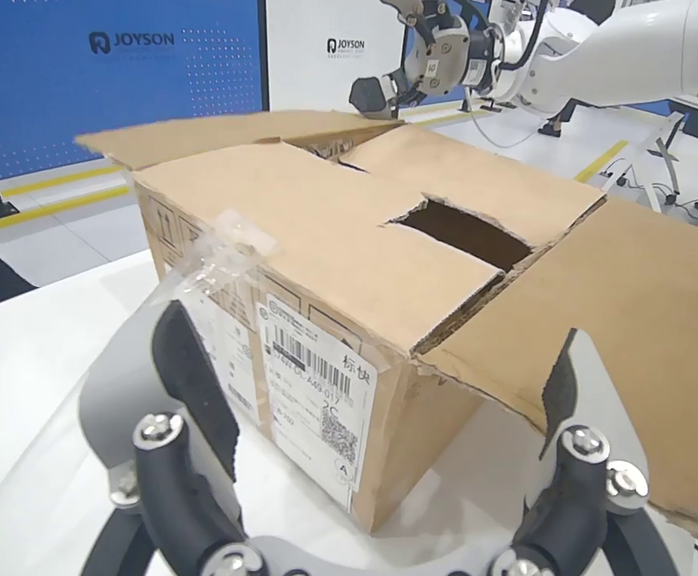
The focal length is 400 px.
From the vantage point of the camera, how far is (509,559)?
54 millimetres

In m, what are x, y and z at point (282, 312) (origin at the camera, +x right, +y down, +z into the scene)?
(-0.033, 0.012, 0.199)

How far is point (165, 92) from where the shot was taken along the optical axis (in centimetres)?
203.1

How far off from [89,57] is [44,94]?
246 mm

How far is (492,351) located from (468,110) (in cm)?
487.2

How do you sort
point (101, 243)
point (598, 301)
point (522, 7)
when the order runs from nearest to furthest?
point (598, 301)
point (522, 7)
point (101, 243)

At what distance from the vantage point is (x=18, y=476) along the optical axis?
0.864ft

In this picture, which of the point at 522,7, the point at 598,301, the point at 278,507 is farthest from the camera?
the point at 522,7

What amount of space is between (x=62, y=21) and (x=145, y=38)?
1.105 ft

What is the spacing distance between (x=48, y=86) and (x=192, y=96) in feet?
2.143

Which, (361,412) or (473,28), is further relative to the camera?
(473,28)

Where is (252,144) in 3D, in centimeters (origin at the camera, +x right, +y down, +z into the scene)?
(-7.8, -11.6, 32.8)

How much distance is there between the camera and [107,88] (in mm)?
1842

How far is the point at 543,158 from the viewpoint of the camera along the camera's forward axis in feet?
10.994

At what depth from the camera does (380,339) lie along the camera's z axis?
0.155 meters

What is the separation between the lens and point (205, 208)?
0.775 ft

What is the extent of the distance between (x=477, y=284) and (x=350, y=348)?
6.7 centimetres

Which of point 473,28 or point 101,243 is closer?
point 473,28

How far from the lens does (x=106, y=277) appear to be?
1.458 ft

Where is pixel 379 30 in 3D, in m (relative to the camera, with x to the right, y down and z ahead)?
(0.224, -1.883, 2.950)

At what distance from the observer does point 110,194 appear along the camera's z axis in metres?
1.889

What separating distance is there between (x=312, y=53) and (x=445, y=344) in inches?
114.07

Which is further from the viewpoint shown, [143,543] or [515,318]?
[515,318]
